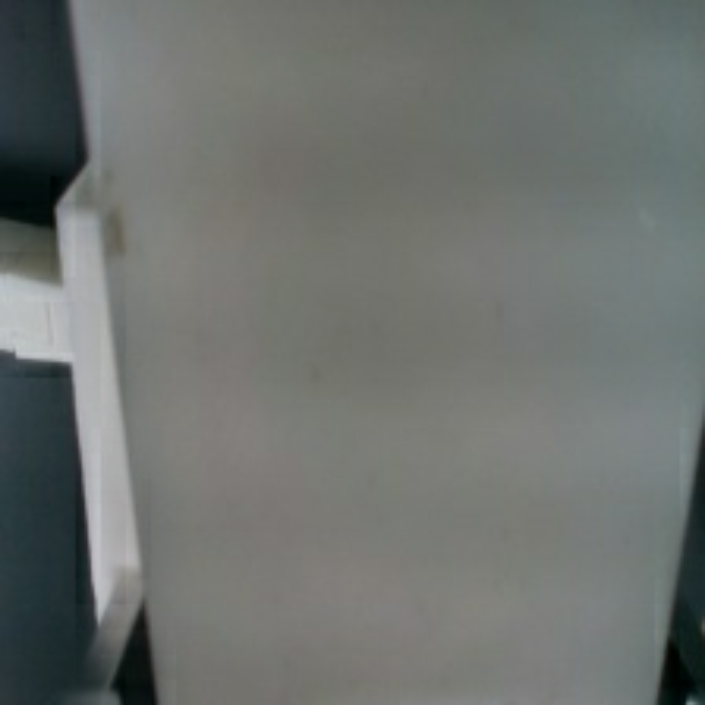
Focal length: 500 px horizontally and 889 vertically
> Does the point at (86, 89) lie beyond 40 cm of the camera?
(A) No
(B) Yes
(A)
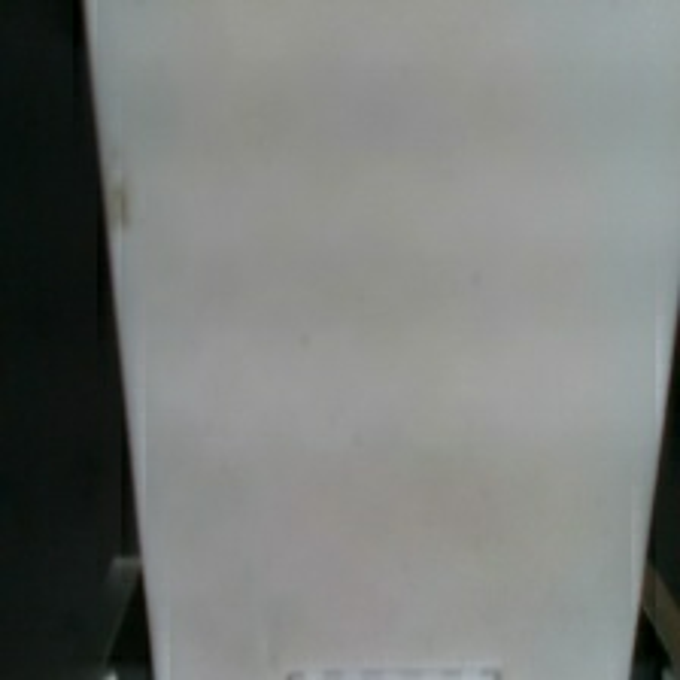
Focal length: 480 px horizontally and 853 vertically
> Does the point at (68, 320) lie beyond 40 cm of the camera?
(A) No
(B) Yes
(A)
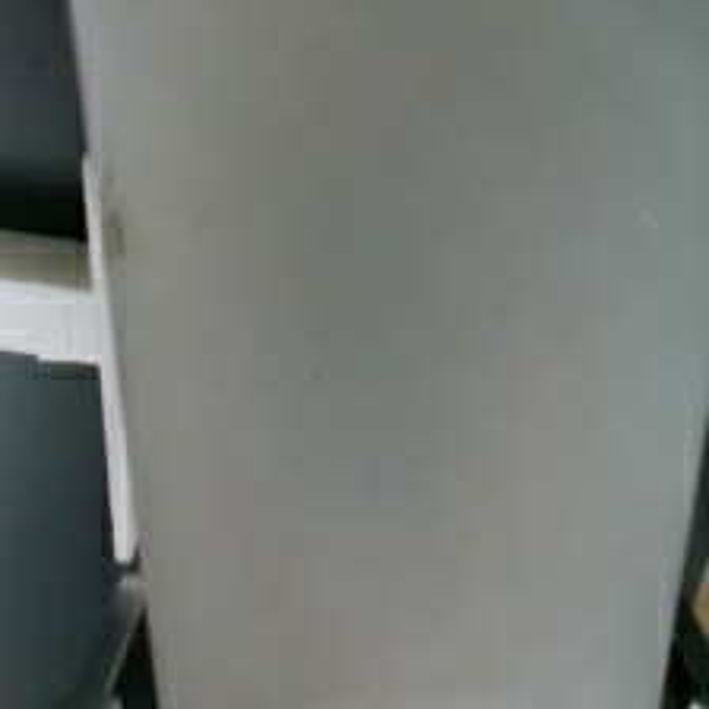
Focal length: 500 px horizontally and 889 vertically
> Does the point at (99, 343) lie beyond 43 cm of the camera?
(A) No
(B) Yes
(A)
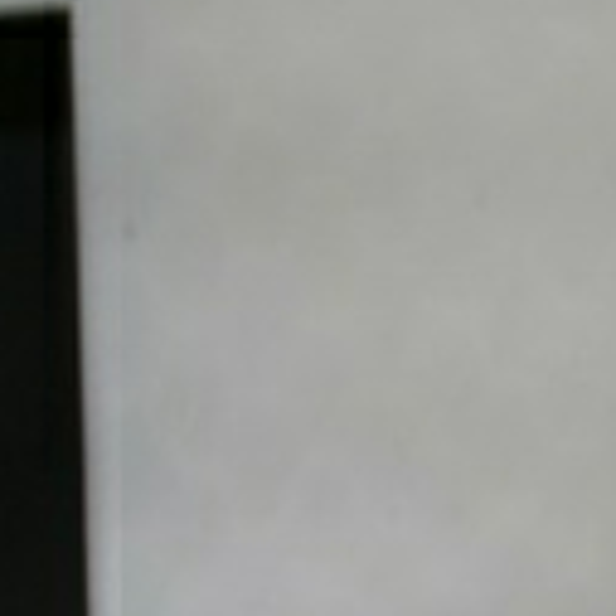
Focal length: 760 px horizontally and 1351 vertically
> Does the point at (36, 356) lie beyond 10 cm of the camera?
(A) No
(B) Yes
(B)
